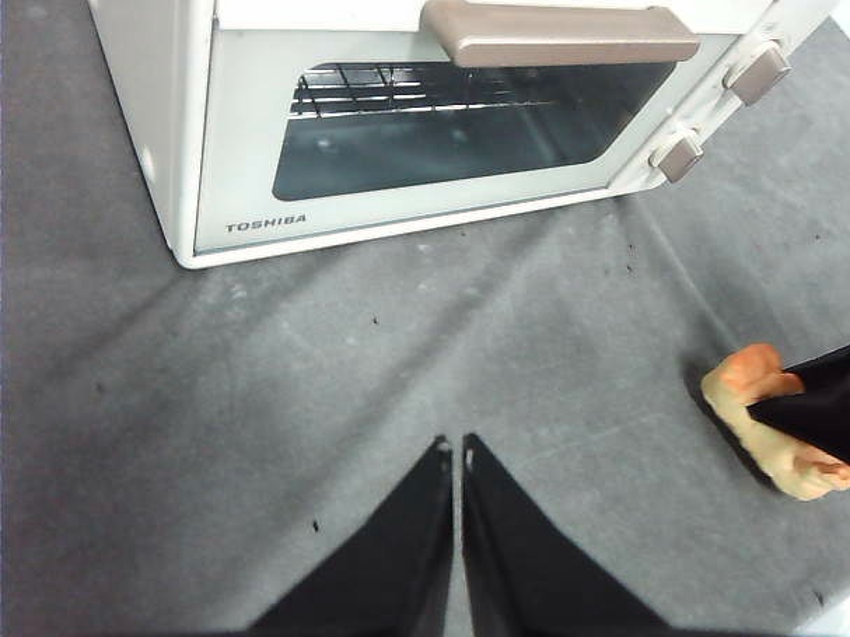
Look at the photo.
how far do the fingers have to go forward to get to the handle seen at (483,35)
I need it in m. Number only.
0.132
